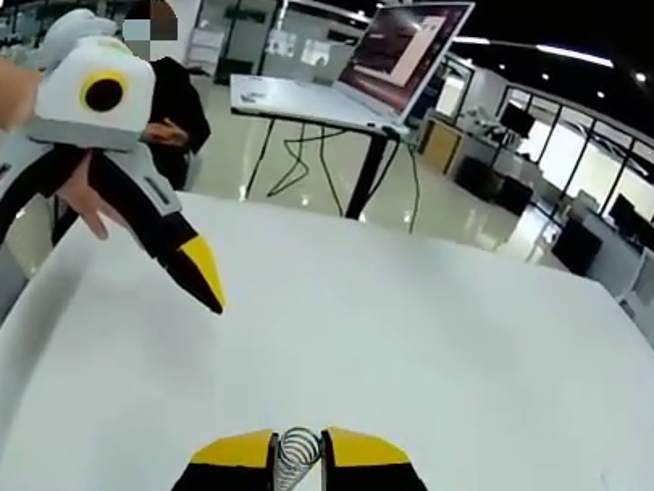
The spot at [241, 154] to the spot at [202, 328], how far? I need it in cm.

291.5

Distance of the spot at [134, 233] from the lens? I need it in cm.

19.9

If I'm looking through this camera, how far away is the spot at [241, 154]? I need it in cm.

295.0

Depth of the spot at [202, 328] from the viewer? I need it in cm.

25.5

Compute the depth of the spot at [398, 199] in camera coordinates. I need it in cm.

328.3

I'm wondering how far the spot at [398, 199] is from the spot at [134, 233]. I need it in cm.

322.1

